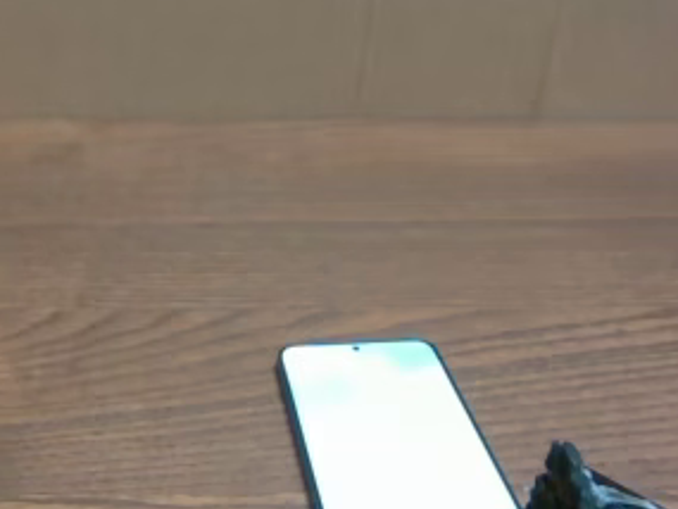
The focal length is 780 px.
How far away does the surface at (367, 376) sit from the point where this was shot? approx. 359 mm
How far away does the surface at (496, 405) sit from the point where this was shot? approx. 368 mm
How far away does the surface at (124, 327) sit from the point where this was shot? approx. 378 mm
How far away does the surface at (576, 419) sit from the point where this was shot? approx. 369 mm
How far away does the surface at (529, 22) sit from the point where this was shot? approx. 629 mm
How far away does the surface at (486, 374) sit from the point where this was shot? approx. 385 mm
